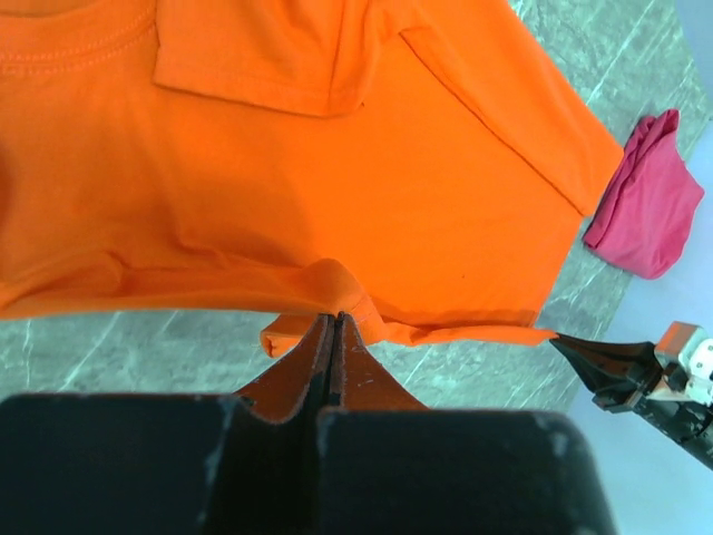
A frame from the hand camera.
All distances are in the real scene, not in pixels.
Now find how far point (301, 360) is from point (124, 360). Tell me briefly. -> Around 0.233 m, point to point.
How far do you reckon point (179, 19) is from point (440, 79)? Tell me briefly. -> 0.205 m
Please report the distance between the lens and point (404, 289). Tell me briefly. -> 0.414 m.
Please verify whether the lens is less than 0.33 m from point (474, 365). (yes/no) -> No.
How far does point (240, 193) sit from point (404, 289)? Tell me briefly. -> About 0.192 m, straight-line.
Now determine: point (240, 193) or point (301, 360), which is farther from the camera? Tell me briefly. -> Point (240, 193).
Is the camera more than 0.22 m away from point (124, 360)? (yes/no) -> Yes.
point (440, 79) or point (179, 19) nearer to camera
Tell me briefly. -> Point (179, 19) is closer.
